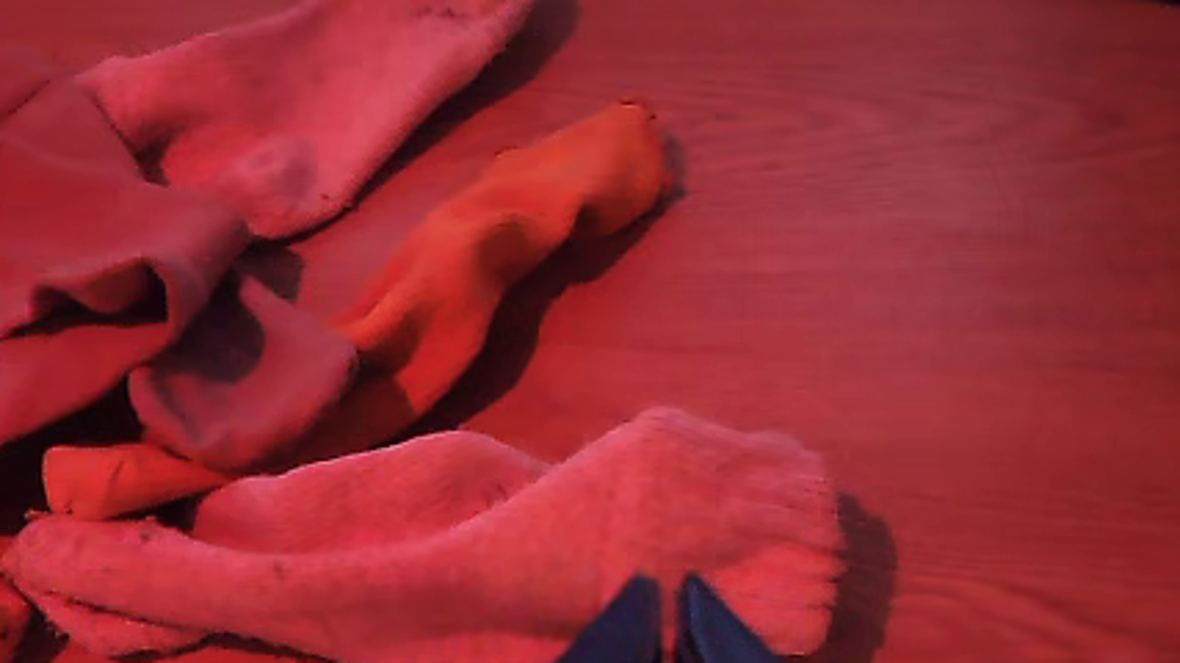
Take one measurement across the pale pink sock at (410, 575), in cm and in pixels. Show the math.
True size ~ 20.4 cm
Opposite edges: (63, 628), (836, 510)
Size in the image = sqrt((836 - 63)**2 + (628 - 510)**2) = 782 px
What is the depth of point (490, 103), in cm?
46.7
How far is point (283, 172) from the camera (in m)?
0.45
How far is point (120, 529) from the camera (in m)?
0.32
